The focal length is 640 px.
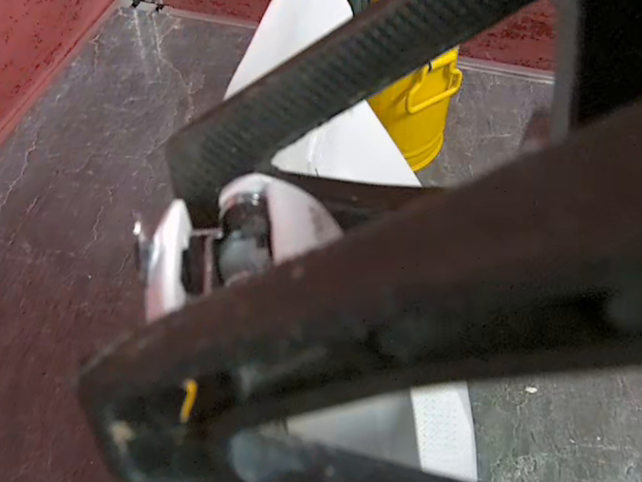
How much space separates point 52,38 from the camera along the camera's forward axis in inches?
23.02

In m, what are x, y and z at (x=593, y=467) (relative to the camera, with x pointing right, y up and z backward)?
(0.142, -0.114, -0.366)

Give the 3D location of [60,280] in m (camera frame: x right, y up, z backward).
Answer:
(-0.185, -0.026, -0.430)

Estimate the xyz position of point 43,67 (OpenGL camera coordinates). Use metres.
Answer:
(-0.266, 0.154, -0.580)

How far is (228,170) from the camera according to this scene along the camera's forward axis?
3.76 inches

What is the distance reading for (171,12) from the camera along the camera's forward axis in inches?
24.66

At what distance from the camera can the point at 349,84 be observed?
91 millimetres

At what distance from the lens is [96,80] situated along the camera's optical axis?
22.16 inches

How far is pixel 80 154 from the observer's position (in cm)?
50.5

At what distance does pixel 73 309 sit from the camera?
416 millimetres

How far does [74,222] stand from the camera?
18.13 inches

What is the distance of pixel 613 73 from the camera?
94 mm
